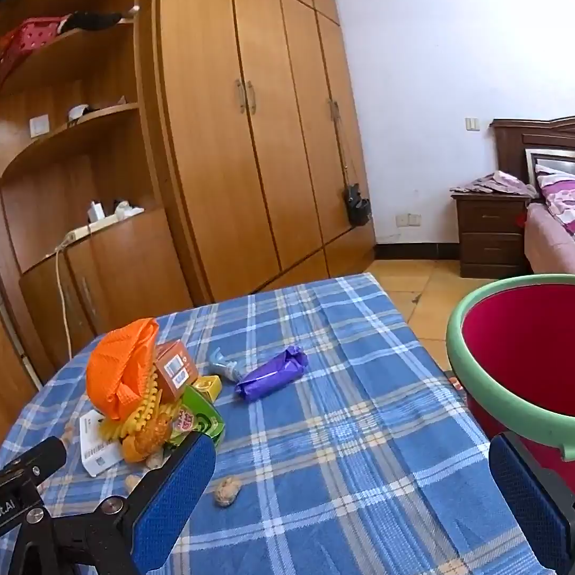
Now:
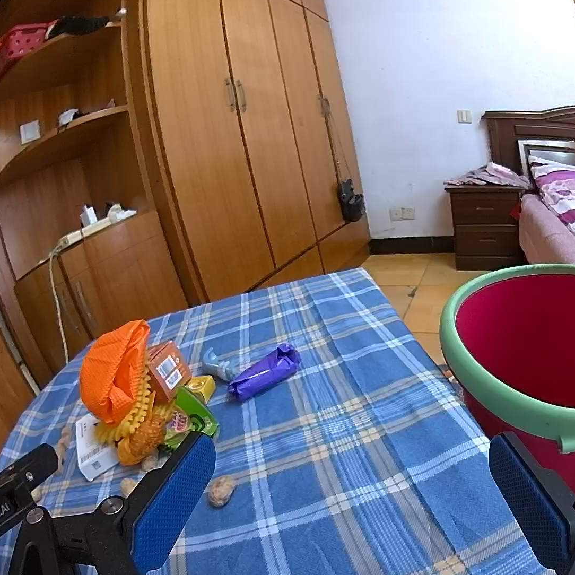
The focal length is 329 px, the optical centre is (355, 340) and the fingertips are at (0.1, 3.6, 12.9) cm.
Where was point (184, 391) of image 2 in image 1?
[191, 390]
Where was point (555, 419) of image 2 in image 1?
[557, 427]
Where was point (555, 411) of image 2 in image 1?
[558, 419]
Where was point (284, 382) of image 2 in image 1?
[292, 385]
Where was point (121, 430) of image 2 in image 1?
[127, 427]
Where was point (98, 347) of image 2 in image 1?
[106, 343]
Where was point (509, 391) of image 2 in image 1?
[513, 398]
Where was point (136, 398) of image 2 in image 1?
[143, 396]
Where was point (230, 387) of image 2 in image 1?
[237, 388]
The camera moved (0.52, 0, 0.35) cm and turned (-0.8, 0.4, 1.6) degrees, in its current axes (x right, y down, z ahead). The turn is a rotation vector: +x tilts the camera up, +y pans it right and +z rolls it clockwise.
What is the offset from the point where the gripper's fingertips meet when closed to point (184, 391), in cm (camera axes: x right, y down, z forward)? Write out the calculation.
Same point in image 1: (191, 390)
Lens distortion: too large to triangulate
Depth ~ 25.7 cm
Right of the camera ~ -14.9 cm
Down from the camera ~ 4.5 cm
Offset = (right, down, depth) - fingertips = (-14.9, 4.5, 25.7) - (0.1, 3.6, 12.9) = (-15.0, 0.9, 12.8) cm
Between the fingers? no
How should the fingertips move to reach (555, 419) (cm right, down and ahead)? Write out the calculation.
Same point in image 1: (557, 427)
Lens distortion: too large to triangulate
Depth ~ 19.7 cm
Right of the camera ~ 14.2 cm
Down from the camera ~ 5.7 cm
Offset = (right, down, depth) - fingertips = (14.2, 5.7, 19.7) - (0.1, 3.6, 12.9) = (14.1, 2.1, 6.8) cm
Between the fingers? no
